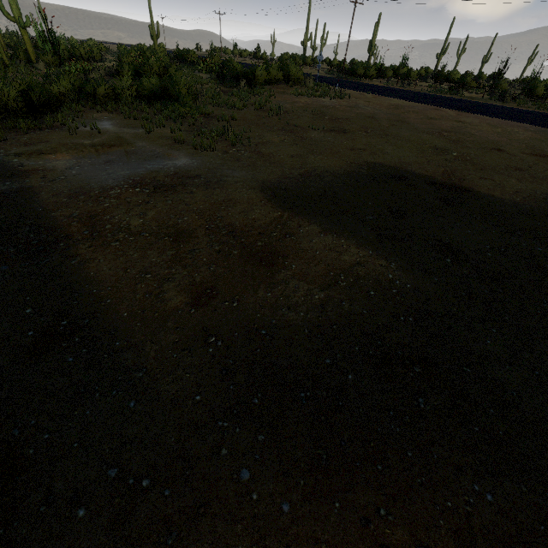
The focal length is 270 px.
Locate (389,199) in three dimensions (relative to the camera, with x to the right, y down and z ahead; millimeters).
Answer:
(3128, -2012, 7441)

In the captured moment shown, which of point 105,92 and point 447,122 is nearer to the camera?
point 105,92

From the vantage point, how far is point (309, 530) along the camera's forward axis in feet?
7.10

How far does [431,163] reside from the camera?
1013 centimetres

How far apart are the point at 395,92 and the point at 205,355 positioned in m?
31.7

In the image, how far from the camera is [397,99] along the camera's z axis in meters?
22.5

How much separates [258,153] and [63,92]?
43.2 ft

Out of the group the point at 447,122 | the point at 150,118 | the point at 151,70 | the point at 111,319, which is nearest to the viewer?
the point at 111,319

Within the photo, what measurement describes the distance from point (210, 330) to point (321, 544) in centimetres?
241

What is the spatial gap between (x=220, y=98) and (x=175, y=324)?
20278 mm

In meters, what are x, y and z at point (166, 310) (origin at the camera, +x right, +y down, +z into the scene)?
(-1.54, 0.52, 3.93)

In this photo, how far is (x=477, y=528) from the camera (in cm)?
222

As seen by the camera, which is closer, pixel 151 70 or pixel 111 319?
pixel 111 319

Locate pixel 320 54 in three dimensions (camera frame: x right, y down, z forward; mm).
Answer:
(4303, -20252, 25266)

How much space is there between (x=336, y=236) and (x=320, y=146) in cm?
716

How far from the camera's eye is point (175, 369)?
3180mm

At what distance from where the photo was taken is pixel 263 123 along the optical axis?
46.1ft

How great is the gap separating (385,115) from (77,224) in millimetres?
18379

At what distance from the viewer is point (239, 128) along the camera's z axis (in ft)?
42.2

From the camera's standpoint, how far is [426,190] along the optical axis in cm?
805

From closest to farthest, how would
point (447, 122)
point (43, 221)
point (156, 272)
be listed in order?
point (156, 272) → point (43, 221) → point (447, 122)

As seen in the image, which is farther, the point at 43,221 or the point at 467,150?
the point at 467,150

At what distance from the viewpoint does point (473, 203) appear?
24.8 feet
